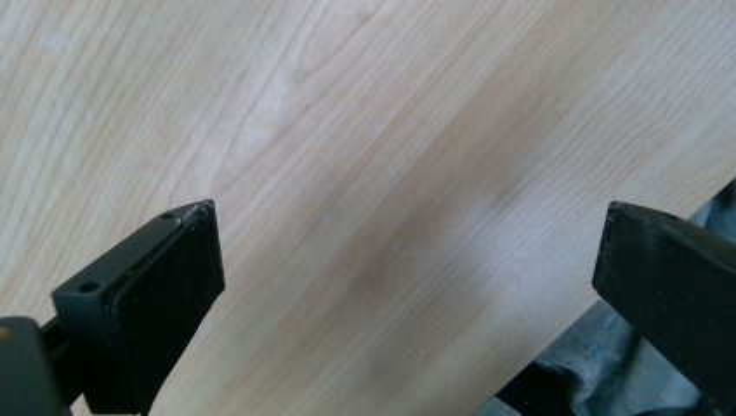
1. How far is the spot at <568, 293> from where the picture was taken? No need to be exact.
Close to 13 cm.
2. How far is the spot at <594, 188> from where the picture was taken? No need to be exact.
Close to 12 cm.
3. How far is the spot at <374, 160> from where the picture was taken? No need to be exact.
Close to 13 cm.
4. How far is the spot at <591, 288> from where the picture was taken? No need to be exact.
Close to 13 cm.
